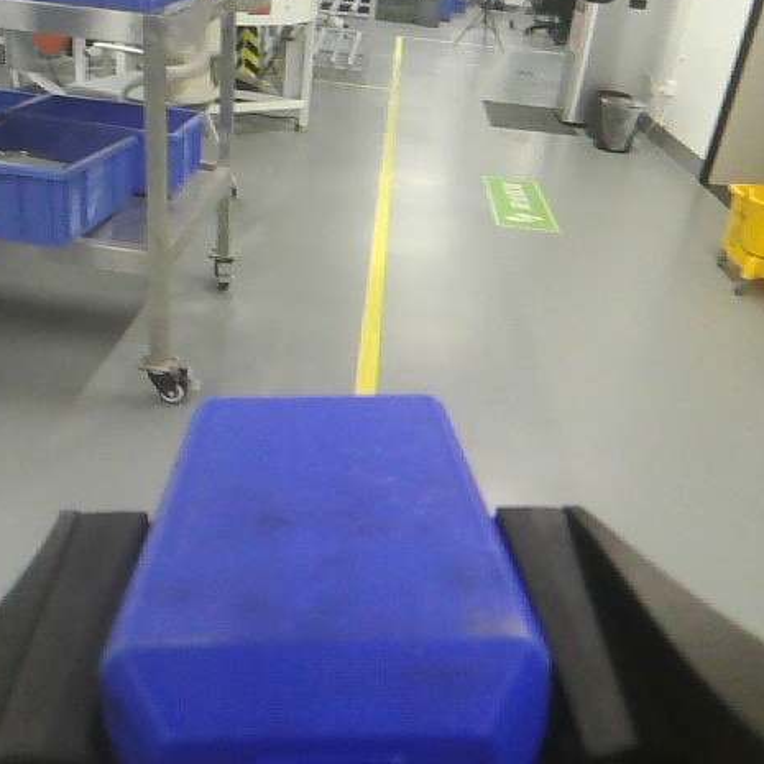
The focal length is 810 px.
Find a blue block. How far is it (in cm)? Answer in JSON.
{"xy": [327, 608], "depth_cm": 8.3}
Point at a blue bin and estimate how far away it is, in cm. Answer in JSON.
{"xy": [5, 201], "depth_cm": 167.0}
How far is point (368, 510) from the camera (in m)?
0.099
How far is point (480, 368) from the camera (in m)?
2.290
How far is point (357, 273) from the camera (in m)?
2.826
